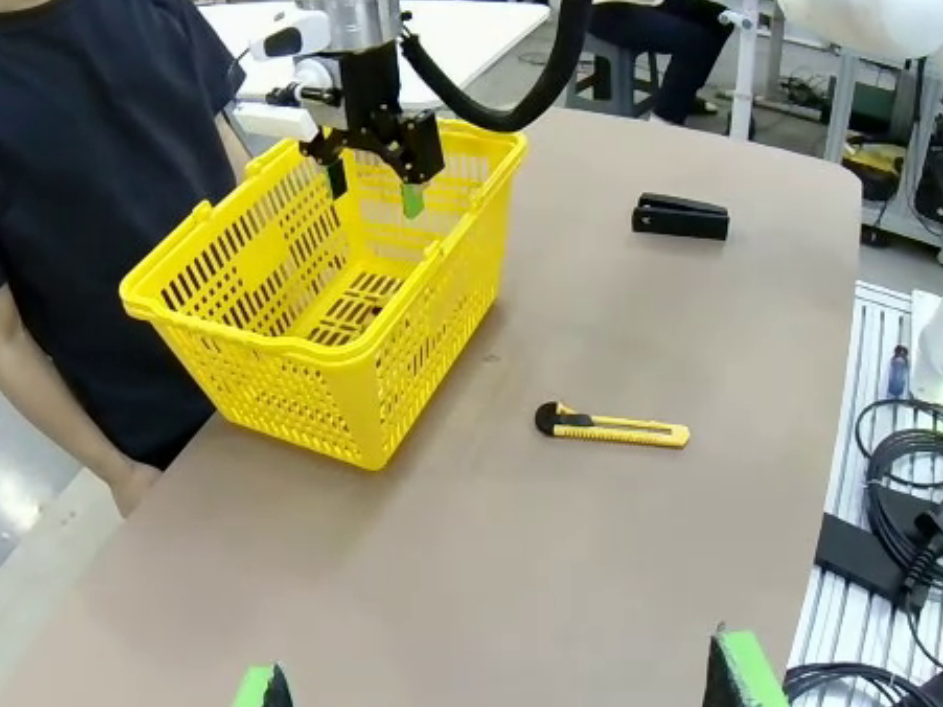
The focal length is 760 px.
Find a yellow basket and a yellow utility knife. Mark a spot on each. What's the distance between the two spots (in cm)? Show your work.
Yellow basket: pixel (320, 314), depth ≈ 83.8 cm
Yellow utility knife: pixel (563, 423), depth ≈ 69.9 cm
Difference in the image plane ≈ 28.0 cm
Depth difference = 83.8 − 69.9 = 13.9 cm
Distance = √(difference in the image plane² + depth difference²) = √(28.0² + 13.9²) = 31.3 cm
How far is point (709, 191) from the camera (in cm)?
95.3
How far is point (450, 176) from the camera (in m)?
0.77
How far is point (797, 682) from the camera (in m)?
0.64
